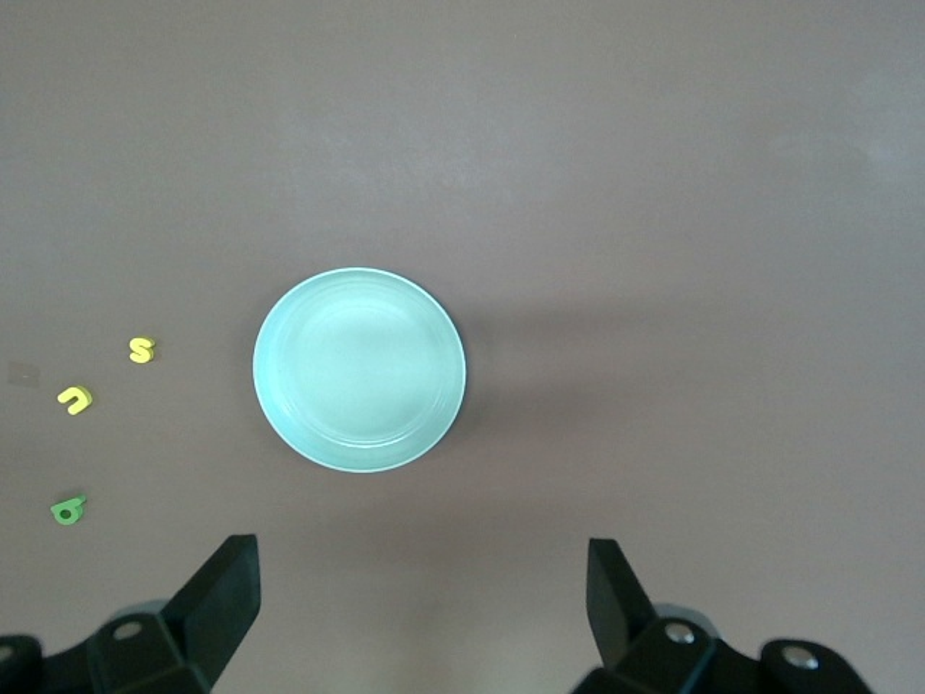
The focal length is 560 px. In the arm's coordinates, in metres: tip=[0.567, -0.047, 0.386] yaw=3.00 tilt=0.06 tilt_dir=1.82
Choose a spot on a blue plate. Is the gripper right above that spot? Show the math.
Blue plate: at (357, 353)
Spot straight below the gripper: (441, 342)
Gap right in the picture ~ -0.081 m
Gap up in the picture ~ -0.011 m
Picture right, in the arm's axes = (cos(yaw), sin(yaw)) = (cos(3.00), sin(3.00)) = (-0.990, 0.141)
Picture up, in the arm's axes = (-sin(yaw), cos(yaw)) = (-0.141, -0.990)
Move = gap right * picture right + gap up * picture up = -0.081 * (-0.990, 0.141) + (-0.011) * (-0.141, -0.990) = (0.082, -0.001) m
Goal = tip + move = (0.567, -0.047) + (0.082, -0.001) = (0.649, -0.048) m
Distance to move = sqrt(0.082**2 + (-0.001)**2) = 0.082 m
Lined up (within 0.02 m)? 0.082 >= 0.02, so no
